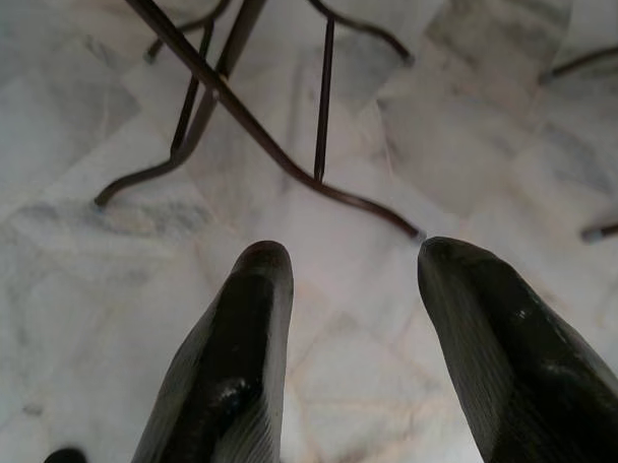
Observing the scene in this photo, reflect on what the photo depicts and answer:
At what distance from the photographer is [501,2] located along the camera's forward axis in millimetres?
1092

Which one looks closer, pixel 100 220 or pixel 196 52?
pixel 196 52

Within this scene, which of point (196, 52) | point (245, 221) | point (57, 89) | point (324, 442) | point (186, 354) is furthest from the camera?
point (57, 89)

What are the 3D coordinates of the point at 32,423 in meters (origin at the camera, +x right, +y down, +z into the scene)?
(-0.441, 0.307, 0.662)

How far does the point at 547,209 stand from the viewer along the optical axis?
2.731ft

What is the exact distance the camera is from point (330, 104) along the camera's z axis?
3.102ft

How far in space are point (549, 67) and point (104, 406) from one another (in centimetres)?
118.0

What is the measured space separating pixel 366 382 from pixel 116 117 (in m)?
0.78

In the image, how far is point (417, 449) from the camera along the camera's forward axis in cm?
62.7

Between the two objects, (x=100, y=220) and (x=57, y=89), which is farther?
(x=57, y=89)

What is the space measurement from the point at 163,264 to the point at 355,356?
392 millimetres

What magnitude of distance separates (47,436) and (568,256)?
97.2 centimetres

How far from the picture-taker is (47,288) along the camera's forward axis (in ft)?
2.51

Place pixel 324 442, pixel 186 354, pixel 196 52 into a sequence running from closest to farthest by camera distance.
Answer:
pixel 186 354 → pixel 196 52 → pixel 324 442

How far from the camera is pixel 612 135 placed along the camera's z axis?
89.5 centimetres

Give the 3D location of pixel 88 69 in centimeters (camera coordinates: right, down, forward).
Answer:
(-53.9, -39.6, 100.0)

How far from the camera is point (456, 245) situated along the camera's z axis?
0.09 metres

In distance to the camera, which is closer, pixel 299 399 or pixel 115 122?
pixel 299 399

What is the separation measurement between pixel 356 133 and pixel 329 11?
0.26 m

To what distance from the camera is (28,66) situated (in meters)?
1.00

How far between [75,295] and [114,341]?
0.402 feet

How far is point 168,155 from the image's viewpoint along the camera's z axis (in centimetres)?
88.4

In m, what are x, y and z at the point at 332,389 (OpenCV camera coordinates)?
(0.038, 0.257, 0.671)
